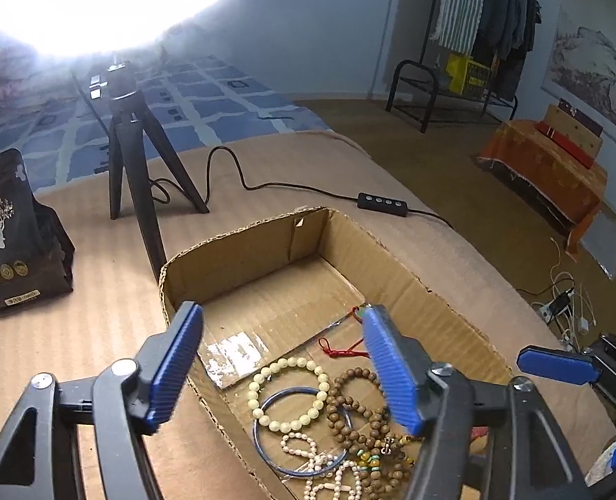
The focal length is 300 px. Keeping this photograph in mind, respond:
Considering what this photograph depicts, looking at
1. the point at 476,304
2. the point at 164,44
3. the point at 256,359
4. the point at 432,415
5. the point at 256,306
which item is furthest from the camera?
the point at 164,44

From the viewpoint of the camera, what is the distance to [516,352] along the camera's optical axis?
0.262 meters

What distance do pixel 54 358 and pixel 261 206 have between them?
11.45 inches

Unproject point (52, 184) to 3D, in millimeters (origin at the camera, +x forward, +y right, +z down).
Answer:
(348, -410, -101)

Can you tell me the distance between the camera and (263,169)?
0.428m

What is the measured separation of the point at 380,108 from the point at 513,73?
4.047ft

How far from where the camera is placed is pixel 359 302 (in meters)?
0.276

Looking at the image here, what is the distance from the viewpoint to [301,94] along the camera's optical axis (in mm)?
1668

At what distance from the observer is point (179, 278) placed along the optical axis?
8.42 inches

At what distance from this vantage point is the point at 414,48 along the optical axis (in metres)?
1.775

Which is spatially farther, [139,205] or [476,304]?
[476,304]

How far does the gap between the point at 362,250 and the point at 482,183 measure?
52.96 inches

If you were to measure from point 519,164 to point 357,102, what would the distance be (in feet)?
3.701

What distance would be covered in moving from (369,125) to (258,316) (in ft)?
5.016

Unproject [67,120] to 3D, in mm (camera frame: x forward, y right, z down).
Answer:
(520, -596, -319)

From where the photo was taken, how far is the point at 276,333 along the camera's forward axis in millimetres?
238

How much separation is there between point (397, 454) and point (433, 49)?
2498 mm

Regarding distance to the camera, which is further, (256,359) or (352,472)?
(256,359)

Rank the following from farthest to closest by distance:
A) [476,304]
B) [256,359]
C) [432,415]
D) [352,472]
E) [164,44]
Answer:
[164,44] > [476,304] > [256,359] > [352,472] > [432,415]

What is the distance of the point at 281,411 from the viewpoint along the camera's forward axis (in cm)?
19.6

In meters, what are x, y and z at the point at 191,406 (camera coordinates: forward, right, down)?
(0.189, -0.083, 0.117)

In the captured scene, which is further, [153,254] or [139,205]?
[153,254]

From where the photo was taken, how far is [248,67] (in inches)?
54.45
